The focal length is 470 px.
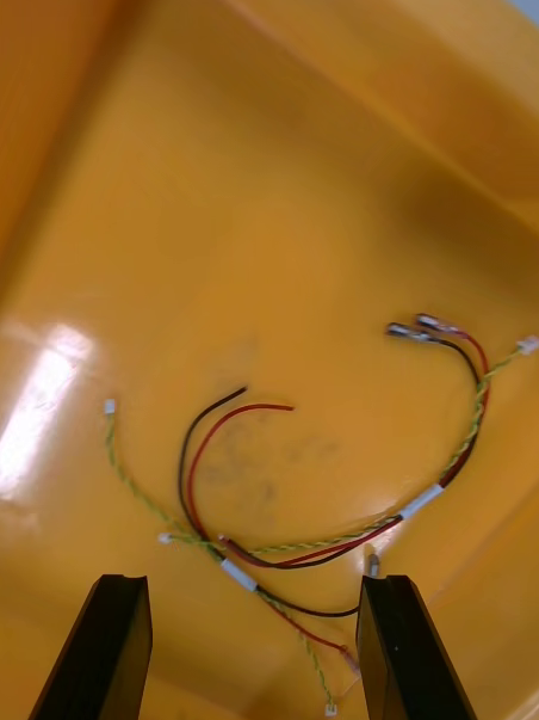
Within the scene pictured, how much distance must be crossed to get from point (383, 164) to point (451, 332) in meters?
0.077

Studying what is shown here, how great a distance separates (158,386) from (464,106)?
15.7cm

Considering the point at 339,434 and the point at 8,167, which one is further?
the point at 339,434

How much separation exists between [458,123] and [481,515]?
18.0 cm

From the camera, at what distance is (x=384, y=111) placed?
179mm

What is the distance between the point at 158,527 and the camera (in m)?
0.233

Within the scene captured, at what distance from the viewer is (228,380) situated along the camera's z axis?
0.694 feet

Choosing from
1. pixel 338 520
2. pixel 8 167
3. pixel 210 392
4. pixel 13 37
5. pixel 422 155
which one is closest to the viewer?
pixel 13 37

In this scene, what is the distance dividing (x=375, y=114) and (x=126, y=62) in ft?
0.316

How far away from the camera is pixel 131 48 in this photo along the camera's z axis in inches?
6.83

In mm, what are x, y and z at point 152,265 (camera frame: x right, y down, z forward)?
(-49, -39, 196)

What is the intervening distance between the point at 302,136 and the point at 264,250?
46mm

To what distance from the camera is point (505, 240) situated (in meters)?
0.198

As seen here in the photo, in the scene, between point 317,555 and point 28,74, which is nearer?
point 28,74

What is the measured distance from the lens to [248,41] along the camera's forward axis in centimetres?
17.4

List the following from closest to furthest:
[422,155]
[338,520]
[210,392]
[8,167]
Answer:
[8,167], [422,155], [210,392], [338,520]

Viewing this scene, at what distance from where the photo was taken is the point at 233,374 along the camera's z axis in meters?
0.211

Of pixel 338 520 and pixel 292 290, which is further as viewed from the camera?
pixel 338 520

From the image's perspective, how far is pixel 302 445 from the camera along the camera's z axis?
0.729 ft

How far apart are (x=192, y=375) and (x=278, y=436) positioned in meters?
0.049

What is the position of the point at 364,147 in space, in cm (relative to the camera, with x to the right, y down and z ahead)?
(3.7, -8.4, 18.6)

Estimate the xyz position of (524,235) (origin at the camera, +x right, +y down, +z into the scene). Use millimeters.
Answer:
(106, -52, 197)

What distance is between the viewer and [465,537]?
0.784ft
